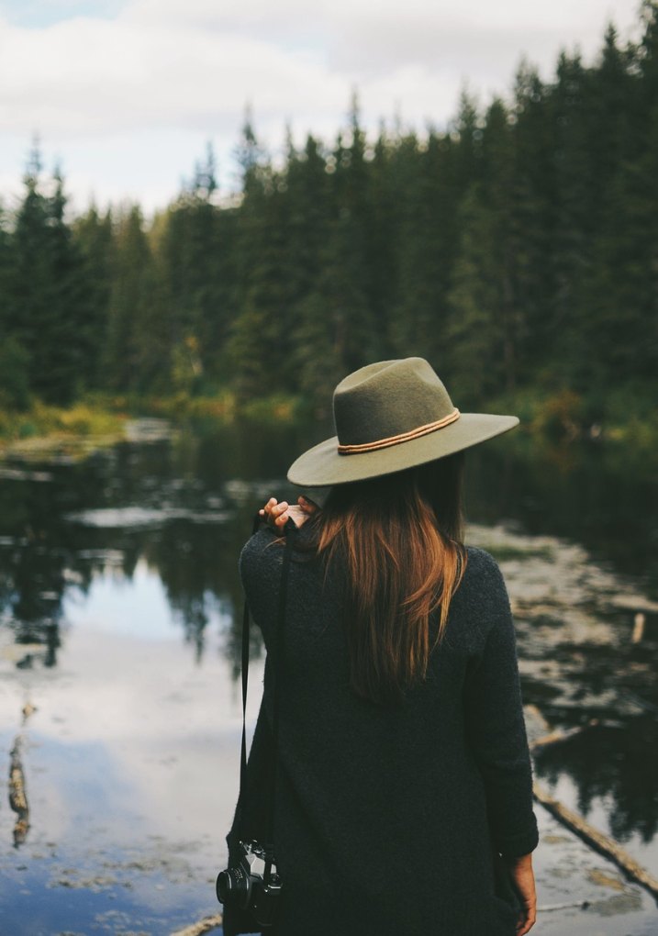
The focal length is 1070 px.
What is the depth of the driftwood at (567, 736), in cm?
593.4
